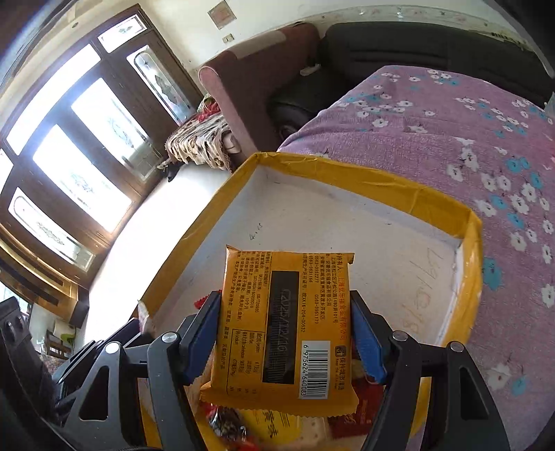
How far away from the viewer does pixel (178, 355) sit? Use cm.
6.7 centimeters.

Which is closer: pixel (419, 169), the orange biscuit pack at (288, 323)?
The orange biscuit pack at (288, 323).

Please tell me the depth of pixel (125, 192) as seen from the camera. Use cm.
217.1 centimeters.

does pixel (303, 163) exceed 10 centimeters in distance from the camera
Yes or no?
Yes.

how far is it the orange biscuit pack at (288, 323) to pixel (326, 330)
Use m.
0.019 meters.

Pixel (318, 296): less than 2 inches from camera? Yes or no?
No.

